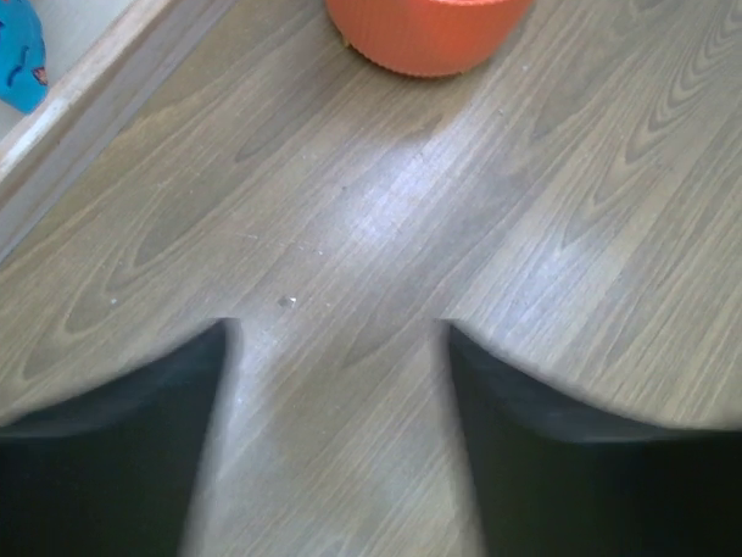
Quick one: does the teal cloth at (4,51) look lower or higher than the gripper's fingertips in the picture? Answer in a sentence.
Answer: In the picture, the teal cloth at (4,51) appears higher than the gripper's fingertips.
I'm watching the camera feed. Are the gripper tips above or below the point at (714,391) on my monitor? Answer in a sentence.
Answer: In the picture, the gripper tips are above the point at (714,391).
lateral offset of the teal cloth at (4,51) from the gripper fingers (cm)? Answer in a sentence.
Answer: It's 16.9 centimetres to the left.
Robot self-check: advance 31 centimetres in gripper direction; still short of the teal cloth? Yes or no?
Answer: No.
